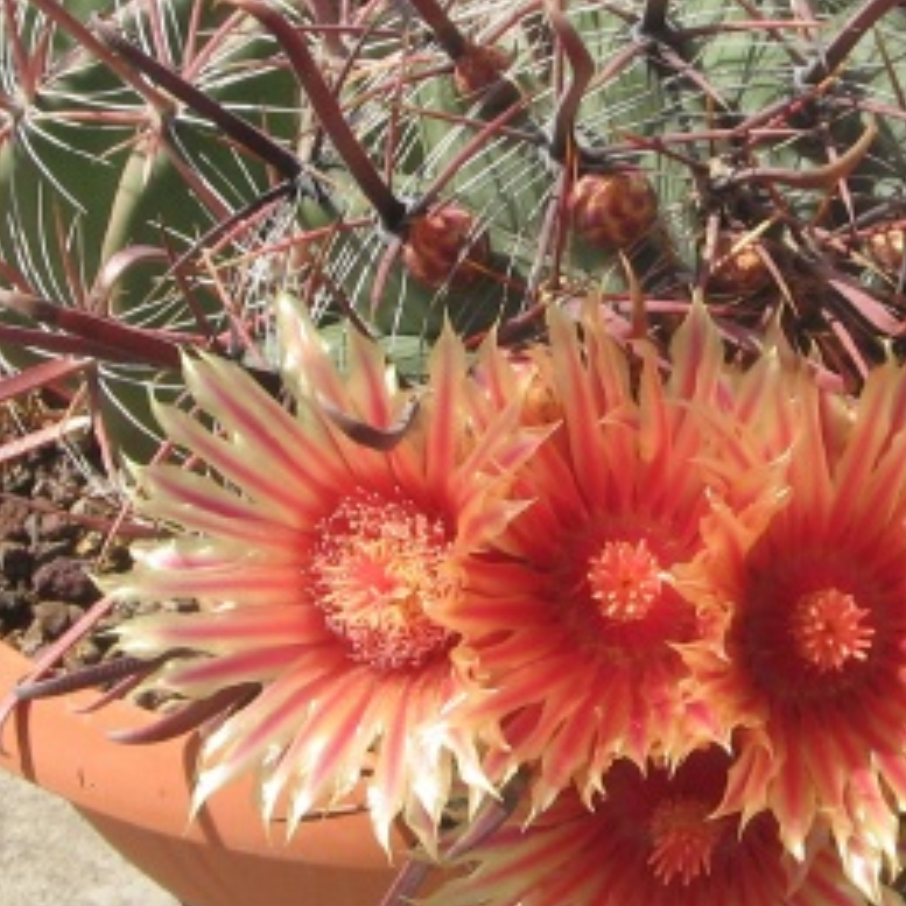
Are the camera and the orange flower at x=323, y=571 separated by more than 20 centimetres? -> Yep.
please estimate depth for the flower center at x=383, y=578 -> About 44.1 centimetres.
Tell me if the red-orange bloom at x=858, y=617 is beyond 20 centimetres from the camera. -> Yep.
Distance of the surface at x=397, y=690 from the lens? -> About 44.4 centimetres.
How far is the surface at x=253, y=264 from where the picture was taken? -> About 49.4 centimetres.
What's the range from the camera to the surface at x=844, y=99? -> About 48.3 centimetres.
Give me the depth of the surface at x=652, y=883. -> About 45.9 centimetres.
